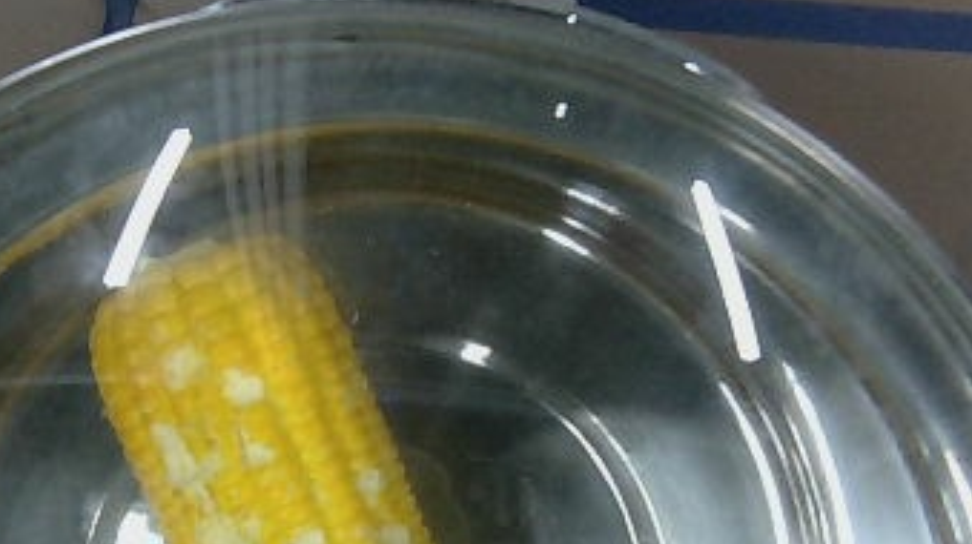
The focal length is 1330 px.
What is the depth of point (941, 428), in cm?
23.3
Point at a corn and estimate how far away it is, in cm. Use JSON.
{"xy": [242, 405], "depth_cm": 24.5}
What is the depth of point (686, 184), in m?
0.231
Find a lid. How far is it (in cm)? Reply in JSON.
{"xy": [408, 290], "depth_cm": 26.5}
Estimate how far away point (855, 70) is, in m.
0.354
